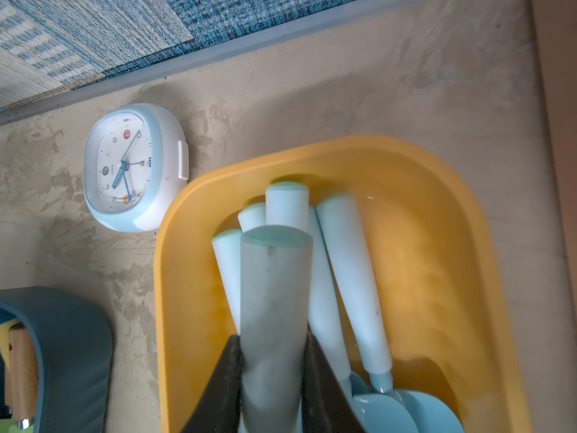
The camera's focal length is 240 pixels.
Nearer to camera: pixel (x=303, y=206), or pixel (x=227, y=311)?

Pixel (x=303, y=206)

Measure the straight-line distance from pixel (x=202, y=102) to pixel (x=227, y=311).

17.3 cm

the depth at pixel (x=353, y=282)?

15.1 cm

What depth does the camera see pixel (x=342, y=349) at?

15.6 cm

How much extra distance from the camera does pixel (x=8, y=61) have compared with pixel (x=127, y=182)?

5.0 cm

